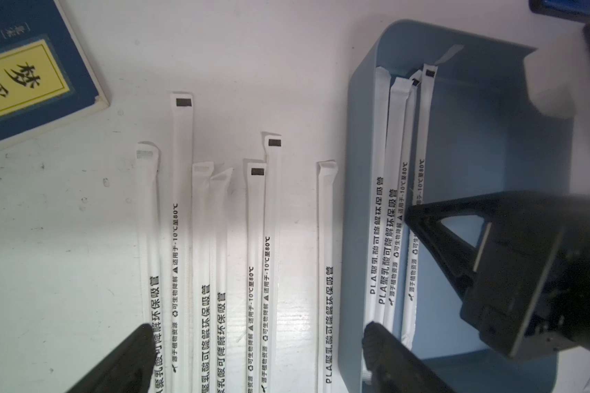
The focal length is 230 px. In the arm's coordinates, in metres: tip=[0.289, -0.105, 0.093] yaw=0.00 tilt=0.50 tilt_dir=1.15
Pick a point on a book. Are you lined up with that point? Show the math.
Book: at (17, 81)
Spot straight below the gripper: (242, 274)
Offset right in the picture ≈ -0.132 m
Offset up in the picture ≈ 0.118 m
Picture right, in the arm's axes = (cos(yaw), sin(yaw)) = (cos(0.00), sin(0.00)) = (1.000, 0.000)
Picture up, in the arm's axes = (-sin(yaw), cos(yaw)) = (0.000, 1.000)
Move = offset right × picture right + offset up × picture up = -0.132 × (1.000, 0.000) + 0.118 × (0.000, 1.000) = (-0.132, 0.118) m
New position = tip + move = (0.289, -0.105) + (-0.132, 0.118) = (0.157, 0.013) m
Length of the move = √((-0.132)² + 0.118²) = 0.177 m
Lined up (within 0.02 m)? 0.177 ≥ 0.02, so no
